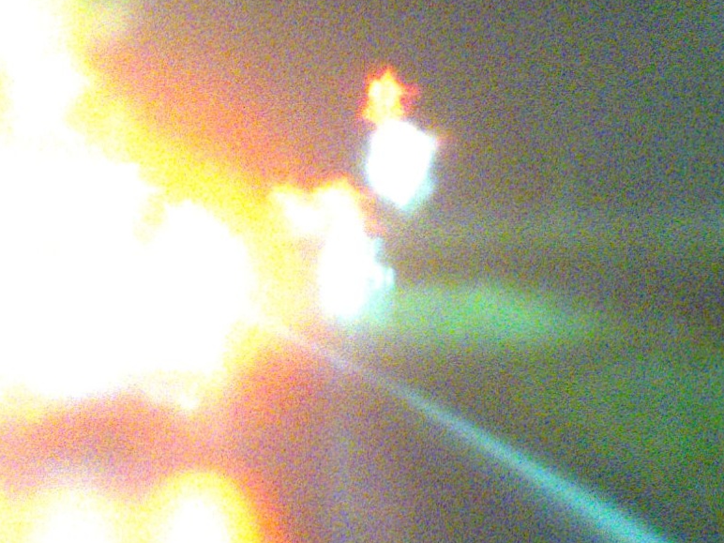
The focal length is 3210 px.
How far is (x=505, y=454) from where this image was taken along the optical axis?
1746 cm

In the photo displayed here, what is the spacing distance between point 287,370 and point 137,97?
51.7m

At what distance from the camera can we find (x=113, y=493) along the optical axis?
1667 cm

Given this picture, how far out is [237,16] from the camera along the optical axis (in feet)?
223

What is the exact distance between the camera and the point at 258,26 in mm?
68062

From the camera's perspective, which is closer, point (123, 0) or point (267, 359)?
point (267, 359)

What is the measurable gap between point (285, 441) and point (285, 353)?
0.47 metres

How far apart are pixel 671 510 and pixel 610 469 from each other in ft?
7.44

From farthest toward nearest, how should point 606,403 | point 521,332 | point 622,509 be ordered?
point 521,332 → point 606,403 → point 622,509

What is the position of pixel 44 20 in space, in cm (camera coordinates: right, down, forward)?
(-669, -527, 6763)

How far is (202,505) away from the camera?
1665 cm

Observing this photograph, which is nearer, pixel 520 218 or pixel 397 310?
pixel 397 310

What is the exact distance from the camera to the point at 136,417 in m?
16.6

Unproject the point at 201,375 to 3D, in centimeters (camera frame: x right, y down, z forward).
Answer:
(-83, 54, 1658)

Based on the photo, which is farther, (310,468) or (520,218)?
(520,218)

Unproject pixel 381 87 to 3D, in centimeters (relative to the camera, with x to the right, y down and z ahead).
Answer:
(42, -400, 7038)

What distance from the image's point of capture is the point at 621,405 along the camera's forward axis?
68.8 feet

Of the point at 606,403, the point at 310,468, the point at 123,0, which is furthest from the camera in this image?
the point at 123,0

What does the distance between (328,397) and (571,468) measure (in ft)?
4.37

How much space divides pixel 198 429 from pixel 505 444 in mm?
1837

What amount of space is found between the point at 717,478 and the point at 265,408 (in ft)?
7.73

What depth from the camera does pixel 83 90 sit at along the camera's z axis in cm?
6774

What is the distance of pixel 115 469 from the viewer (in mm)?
16626
